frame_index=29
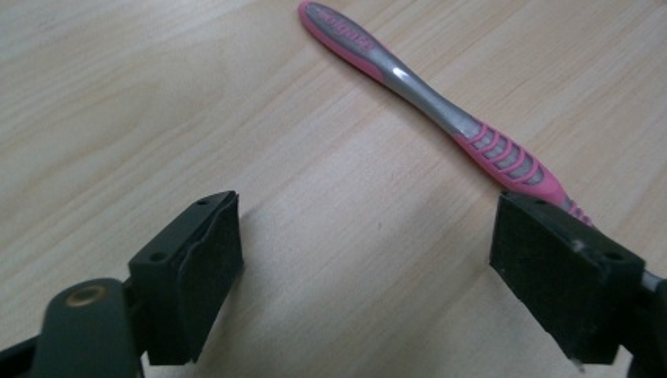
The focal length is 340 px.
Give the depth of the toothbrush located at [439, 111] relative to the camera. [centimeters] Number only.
11.5

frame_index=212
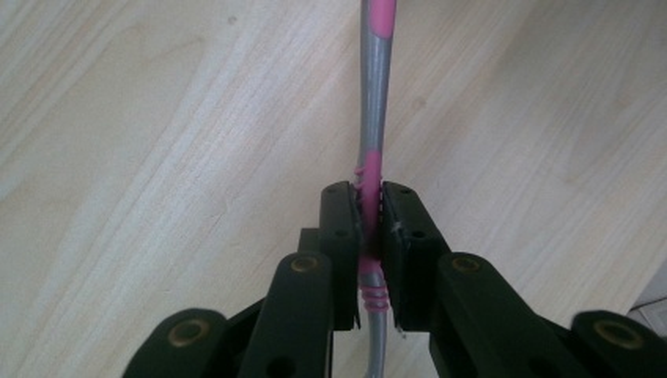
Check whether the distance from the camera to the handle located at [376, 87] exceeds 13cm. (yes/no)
no

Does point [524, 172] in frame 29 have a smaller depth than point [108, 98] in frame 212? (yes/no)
yes

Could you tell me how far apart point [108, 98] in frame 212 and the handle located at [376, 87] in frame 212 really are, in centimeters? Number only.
11.1

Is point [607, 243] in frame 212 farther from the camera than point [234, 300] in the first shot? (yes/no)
yes

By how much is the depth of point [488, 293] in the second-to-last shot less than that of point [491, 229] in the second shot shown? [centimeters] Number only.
5.6

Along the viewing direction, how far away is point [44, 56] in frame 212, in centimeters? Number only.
12.9

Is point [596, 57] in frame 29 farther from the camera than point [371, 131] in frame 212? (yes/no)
yes

